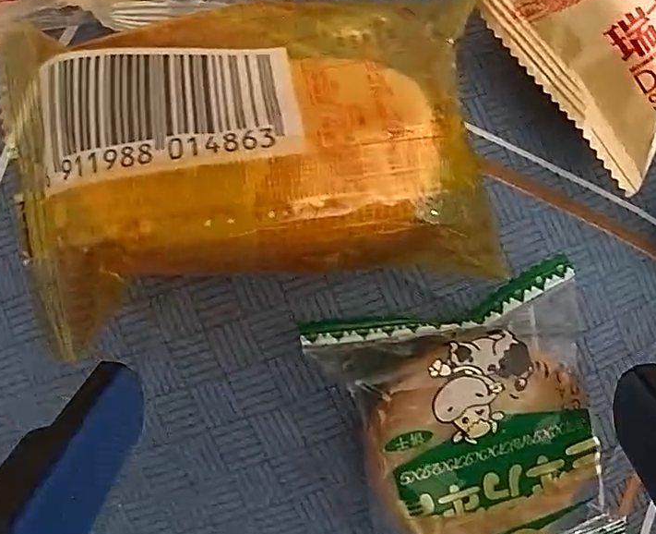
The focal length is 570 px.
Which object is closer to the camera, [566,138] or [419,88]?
[419,88]

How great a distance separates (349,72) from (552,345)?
7.3 centimetres

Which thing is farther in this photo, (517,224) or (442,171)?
(517,224)

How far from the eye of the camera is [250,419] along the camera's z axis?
129 mm

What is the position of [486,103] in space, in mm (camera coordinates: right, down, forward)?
(40, -41, 135)

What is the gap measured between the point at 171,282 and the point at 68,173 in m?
0.048

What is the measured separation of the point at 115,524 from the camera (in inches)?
4.97

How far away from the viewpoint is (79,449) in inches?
3.28

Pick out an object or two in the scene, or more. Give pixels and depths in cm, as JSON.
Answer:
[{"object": "orange cake pack", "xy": [248, 164], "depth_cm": 9.0}]

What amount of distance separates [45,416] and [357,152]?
103 mm

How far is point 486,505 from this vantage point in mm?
108

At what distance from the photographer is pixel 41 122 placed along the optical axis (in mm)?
90

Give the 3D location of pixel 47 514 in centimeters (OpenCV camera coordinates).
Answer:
(-4.2, 3.7, 7.1)

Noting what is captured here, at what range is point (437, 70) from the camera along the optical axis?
3.88 inches

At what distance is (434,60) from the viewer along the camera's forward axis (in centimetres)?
9.9

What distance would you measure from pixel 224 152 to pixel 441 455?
0.233ft

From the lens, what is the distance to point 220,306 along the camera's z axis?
13.1 centimetres

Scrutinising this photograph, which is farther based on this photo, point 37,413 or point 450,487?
point 37,413
